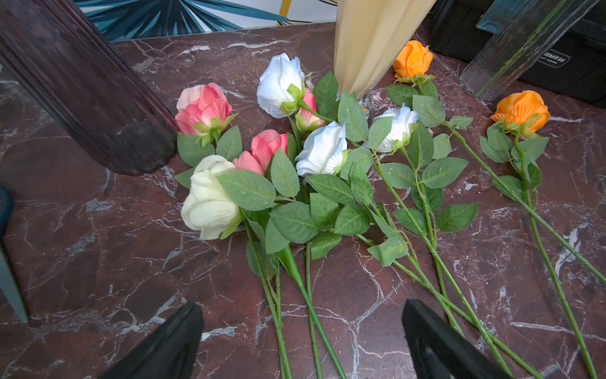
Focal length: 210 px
axial distance tip to the cream vase @ 370,48: 22 cm
end effector line-up move for the purple vase @ 81,91: 19 cm to the left and 7 cm up
the purple vase @ 81,91 depth along approach from fingertips: 14 cm
